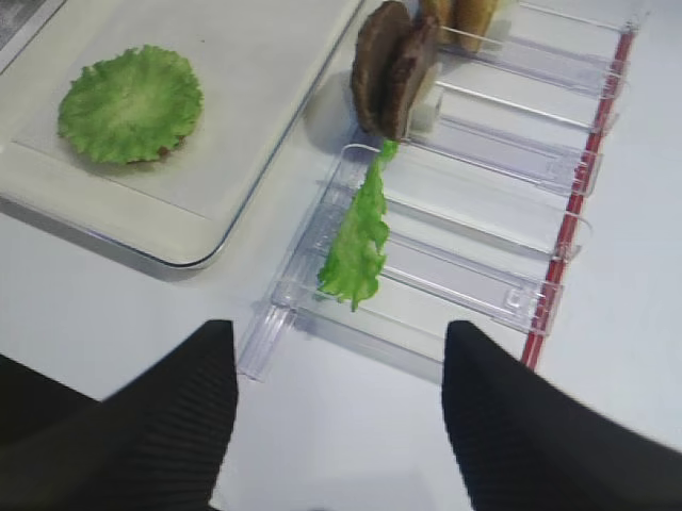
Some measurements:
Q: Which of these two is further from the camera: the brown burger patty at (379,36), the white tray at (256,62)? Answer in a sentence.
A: The white tray, it's more distant.
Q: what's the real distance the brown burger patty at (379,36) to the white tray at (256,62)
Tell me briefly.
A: Estimated: 14.8 cm.
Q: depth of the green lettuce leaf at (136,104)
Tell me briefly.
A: About 42.0 cm from the camera.
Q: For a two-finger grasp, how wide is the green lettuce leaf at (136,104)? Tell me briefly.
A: Maybe 11.2 cm.
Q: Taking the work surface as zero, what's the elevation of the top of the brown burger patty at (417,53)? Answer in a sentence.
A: It reaches 9.3 cm.
